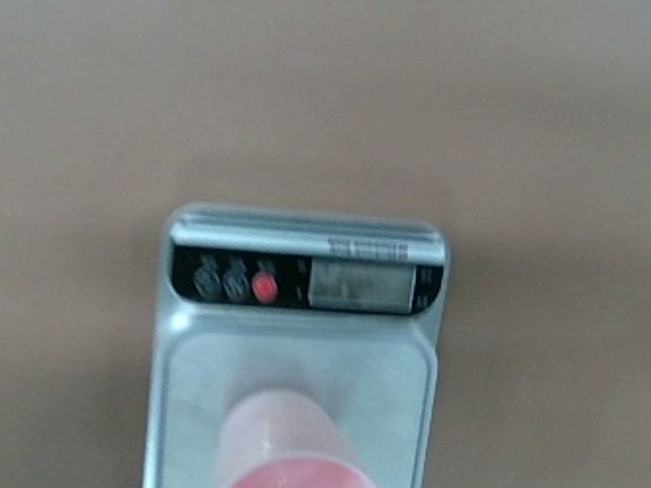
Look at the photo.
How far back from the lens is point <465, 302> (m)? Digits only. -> 0.435
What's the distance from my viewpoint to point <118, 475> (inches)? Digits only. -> 16.6
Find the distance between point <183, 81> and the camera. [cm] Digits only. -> 37.2
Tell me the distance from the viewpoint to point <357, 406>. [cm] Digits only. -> 40.1
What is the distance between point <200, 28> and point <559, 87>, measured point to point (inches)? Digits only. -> 7.5
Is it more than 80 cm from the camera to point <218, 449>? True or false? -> False.
